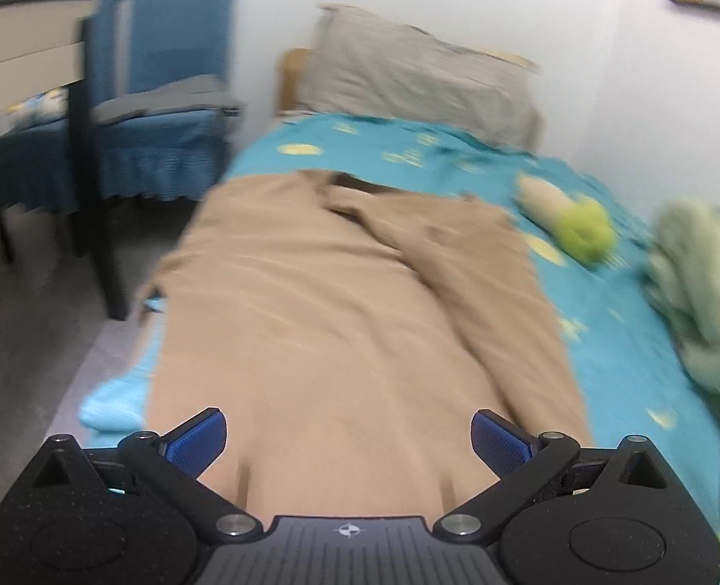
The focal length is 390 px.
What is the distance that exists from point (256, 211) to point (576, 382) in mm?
396

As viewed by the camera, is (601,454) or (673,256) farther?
(673,256)

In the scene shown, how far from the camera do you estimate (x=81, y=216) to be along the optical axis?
651mm

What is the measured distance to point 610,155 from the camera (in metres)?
1.125

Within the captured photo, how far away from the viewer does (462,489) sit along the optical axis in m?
0.208

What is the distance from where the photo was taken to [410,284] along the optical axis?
36.1 cm

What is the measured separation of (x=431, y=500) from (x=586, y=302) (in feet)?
1.202

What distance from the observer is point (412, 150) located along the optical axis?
78.1 centimetres

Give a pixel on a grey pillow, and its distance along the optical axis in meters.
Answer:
(418, 80), 0.956 meters

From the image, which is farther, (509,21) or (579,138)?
(579,138)

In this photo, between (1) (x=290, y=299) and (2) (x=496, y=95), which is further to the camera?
(2) (x=496, y=95)

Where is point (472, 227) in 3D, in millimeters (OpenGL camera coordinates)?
(140, 83, -466)

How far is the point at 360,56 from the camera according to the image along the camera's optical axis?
92.6cm

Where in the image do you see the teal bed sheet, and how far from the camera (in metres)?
(619, 352), 0.375 metres

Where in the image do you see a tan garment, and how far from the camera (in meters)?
[336,312], 0.314 meters

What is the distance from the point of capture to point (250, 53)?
3.520 ft

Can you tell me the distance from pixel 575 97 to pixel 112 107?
5.112 feet

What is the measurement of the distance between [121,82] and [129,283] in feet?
2.430

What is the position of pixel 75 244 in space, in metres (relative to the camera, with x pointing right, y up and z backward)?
(-0.923, 0.176, -0.998)

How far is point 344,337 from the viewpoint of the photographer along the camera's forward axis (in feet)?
0.953
